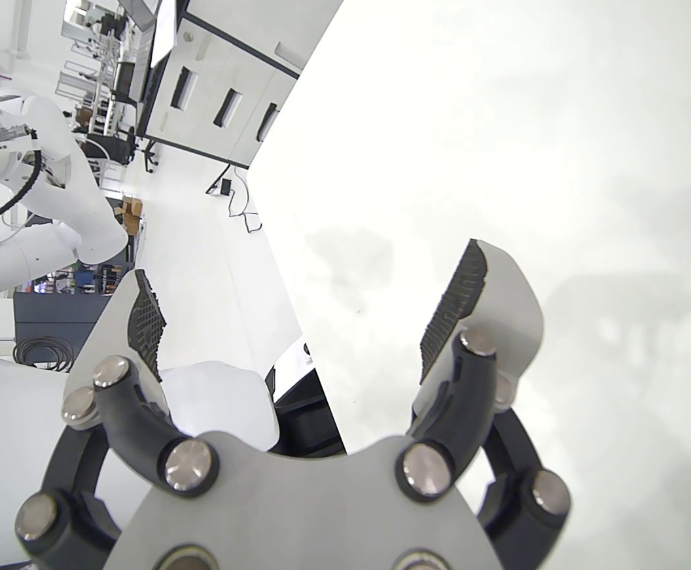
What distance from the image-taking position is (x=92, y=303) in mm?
3581

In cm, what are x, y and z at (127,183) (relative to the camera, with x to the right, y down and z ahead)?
(-329.7, -150.7, 428.5)

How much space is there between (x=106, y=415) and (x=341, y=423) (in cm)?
45.6

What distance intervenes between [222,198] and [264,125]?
5.466 ft

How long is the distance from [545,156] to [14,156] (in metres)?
0.529

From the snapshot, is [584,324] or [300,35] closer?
[584,324]

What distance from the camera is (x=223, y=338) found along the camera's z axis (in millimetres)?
2225

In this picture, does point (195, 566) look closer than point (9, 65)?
Yes

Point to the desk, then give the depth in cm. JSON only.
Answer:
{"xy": [496, 116], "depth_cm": 34.2}

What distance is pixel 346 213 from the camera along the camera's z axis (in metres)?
0.498

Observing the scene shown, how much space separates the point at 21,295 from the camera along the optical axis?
3.106 m

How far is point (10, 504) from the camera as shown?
0.286m

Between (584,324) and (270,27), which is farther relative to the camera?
(270,27)

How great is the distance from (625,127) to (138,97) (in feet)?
3.588

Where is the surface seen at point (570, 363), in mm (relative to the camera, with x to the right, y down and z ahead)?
(198, 70, 293)

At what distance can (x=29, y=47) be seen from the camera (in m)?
3.658

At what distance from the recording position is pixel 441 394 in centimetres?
7.3

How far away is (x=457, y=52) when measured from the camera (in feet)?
1.233
